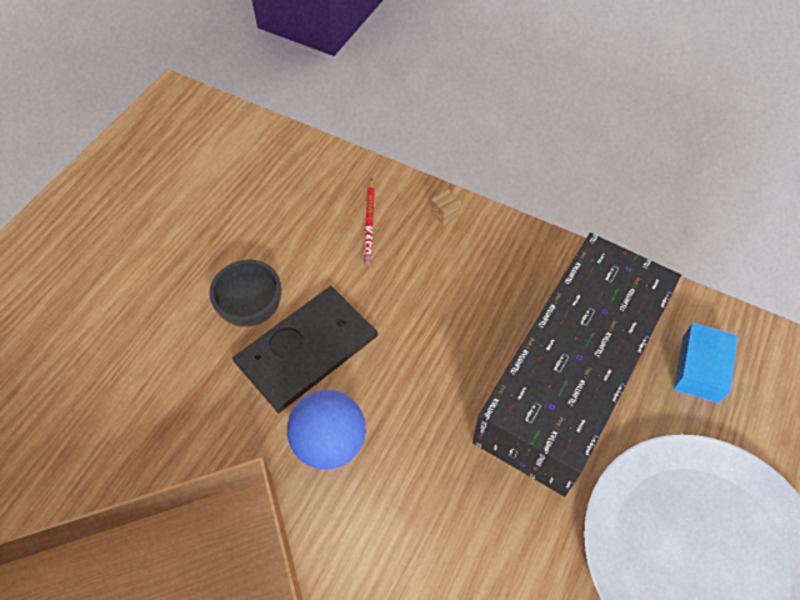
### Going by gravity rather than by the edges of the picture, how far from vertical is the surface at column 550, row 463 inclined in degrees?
1 deg

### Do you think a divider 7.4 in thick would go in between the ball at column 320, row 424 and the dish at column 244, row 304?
No

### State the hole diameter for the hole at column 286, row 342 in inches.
1.3 in

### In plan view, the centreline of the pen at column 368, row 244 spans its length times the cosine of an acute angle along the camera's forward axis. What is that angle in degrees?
2 deg

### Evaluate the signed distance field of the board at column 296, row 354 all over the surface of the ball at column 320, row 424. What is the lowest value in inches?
1.0 in

